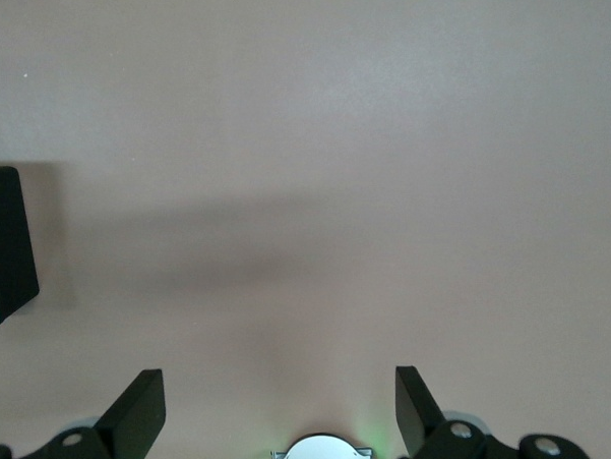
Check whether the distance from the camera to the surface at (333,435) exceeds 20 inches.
yes
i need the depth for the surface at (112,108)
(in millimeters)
Approximately 602 millimeters.
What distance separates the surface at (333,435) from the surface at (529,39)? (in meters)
Approximately 0.721 meters.
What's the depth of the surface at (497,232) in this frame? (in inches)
Close to 24.3 inches.
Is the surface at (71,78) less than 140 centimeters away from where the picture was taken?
yes
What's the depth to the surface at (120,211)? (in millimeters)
641 millimeters from the camera.
